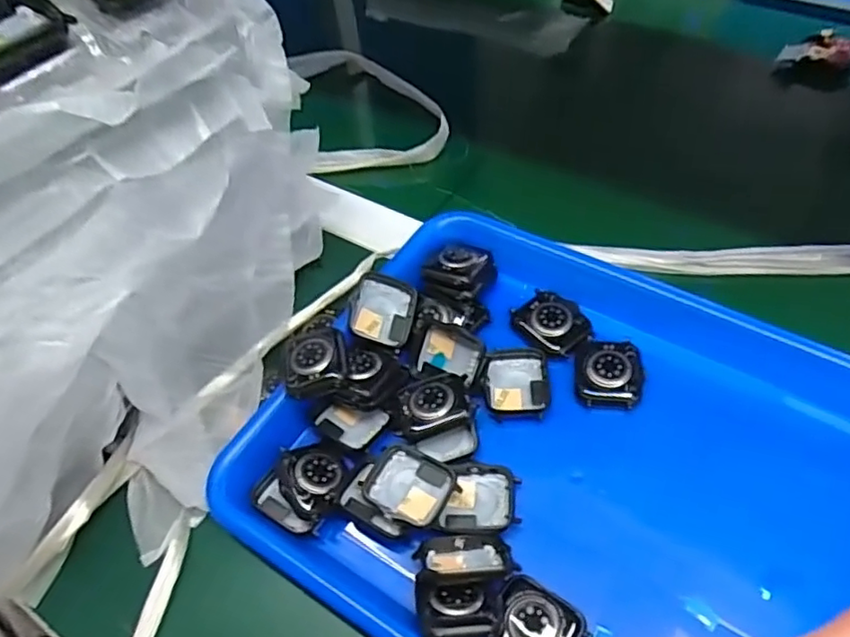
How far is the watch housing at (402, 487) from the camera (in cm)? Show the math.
Edge pixels: (370, 470), (444, 506)
Actual size ≈ 4.3 cm
Size in the image = sqrt((444 - 370)^2 + (506 - 470)^2) = 82 px
Focal length ≈ 610 px
Distance = focal length * actual size / size in the image = 610 * 4.3 / 82 = 32.0 cm
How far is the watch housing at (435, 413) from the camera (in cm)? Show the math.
Edge pixels: (398, 418), (466, 392)
Actual size ≈ 4.0 cm
Size in the image = sqrt((466 - 398)^2 + (418 - 392)^2) = 73 px
Distance = focal length * actual size / size in the image = 610 * 4.0 / 73 = 33.4 cm
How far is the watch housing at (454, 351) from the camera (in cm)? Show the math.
Edge pixels: (421, 345), (482, 363)
Actual size ≈ 3.7 cm
Size in the image = sqrt((482 - 421)^2 + (363 - 345)^2) = 64 px
Distance = focal length * actual size / size in the image = 610 * 3.7 / 64 = 35.3 cm
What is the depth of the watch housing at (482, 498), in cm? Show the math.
Edge pixels: (437, 518), (516, 518)
Actual size ≈ 4.2 cm
Size in the image = 516 - 437 = 79 px
Distance = focal length * actual size / size in the image = 610 * 4.2 / 79 = 32.4 cm
